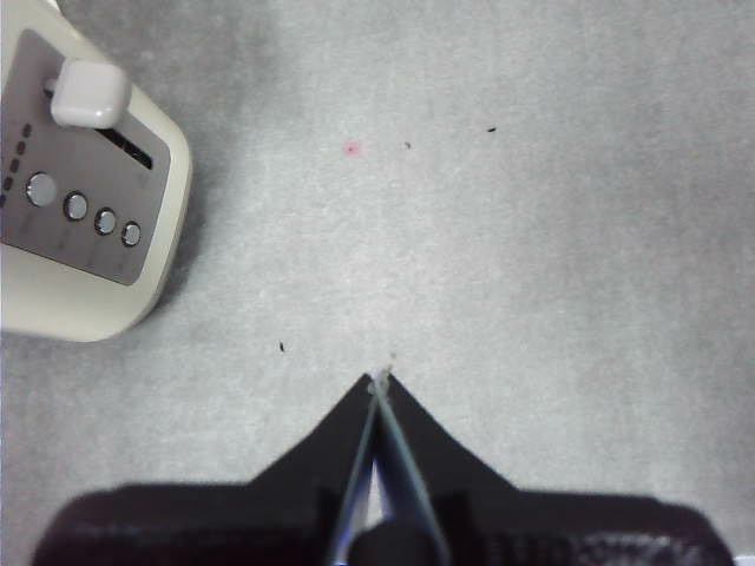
Straight-line distance, gripper fingertips to the button at (40, 188)? No need to be exact. Answer: The button at (40, 188) is 18 cm away.
